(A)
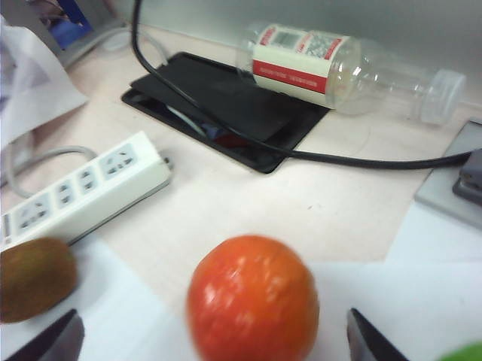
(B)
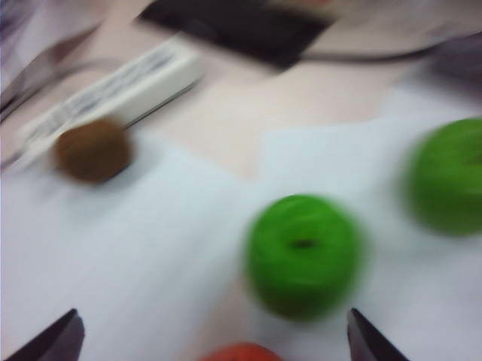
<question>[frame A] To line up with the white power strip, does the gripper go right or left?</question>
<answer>left</answer>
